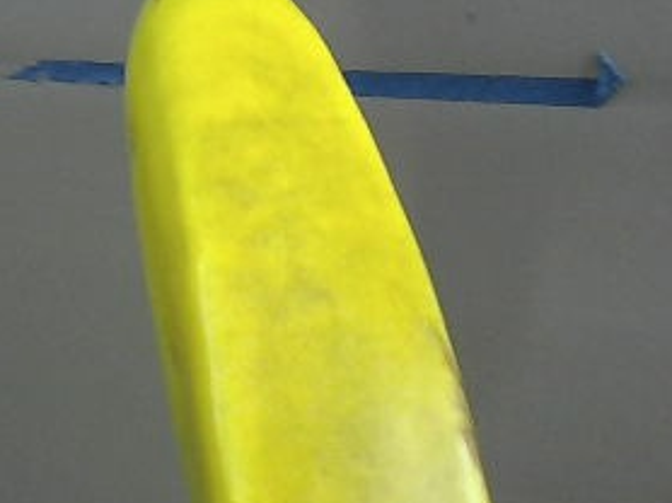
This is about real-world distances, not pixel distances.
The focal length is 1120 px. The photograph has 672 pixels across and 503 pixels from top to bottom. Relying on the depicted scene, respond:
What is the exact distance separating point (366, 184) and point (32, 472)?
13.59 inches

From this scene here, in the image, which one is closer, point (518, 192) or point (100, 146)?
point (518, 192)

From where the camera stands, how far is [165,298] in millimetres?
151

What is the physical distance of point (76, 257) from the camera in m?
0.465

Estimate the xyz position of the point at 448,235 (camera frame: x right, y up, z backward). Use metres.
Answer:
(0.040, 0.006, -0.405)

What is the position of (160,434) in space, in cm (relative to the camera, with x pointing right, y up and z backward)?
(-6.9, -7.1, -44.2)

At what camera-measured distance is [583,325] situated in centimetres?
38.4

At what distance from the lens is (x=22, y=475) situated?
465mm

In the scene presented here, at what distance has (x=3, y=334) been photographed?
476 mm

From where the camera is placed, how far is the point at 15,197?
0.480m

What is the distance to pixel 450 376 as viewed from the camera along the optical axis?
14.7 centimetres

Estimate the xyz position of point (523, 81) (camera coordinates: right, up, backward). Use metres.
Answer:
(0.067, 0.061, -0.399)

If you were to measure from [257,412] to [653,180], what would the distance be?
0.268m

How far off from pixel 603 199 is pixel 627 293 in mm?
32

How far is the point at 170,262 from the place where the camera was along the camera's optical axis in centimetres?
15.1

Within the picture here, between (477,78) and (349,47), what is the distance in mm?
53

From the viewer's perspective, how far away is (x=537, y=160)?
39.4 centimetres

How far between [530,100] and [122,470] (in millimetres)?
213

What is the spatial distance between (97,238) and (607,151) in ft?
0.684

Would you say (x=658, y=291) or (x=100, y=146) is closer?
(x=658, y=291)
